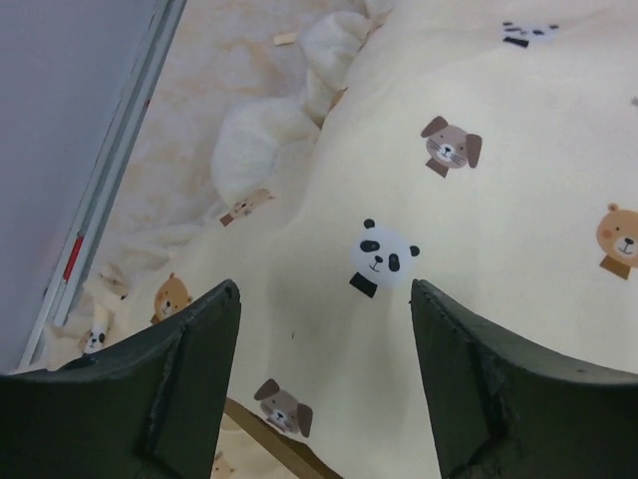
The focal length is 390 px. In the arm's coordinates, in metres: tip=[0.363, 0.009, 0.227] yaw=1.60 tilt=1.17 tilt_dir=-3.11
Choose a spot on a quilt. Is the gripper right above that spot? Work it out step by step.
Quilt: at (498, 249)
Going straight down, the gripper lands at: (328, 300)
Gap right in the image ≈ 0.076 m
Gap up in the image ≈ 0.021 m
Image right, in the arm's axes = (cos(yaw), sin(yaw)) = (cos(1.60), sin(1.60)) = (-0.029, 1.000)
Image up, in the arm's axes = (-sin(yaw), cos(yaw)) = (-1.000, -0.029)
Move = gap right × image right + gap up × image up = 0.076 × (-0.029, 1.000) + 0.021 × (-1.000, -0.029) = (-0.023, 0.075) m
Goal = tip + move = (0.363, 0.009) + (-0.023, 0.075) = (0.340, 0.084) m
Distance to move = √((-0.023)² + 0.075²) = 0.078 m
Lined up (within 0.02 m)? 0.078 ≥ 0.02, so no
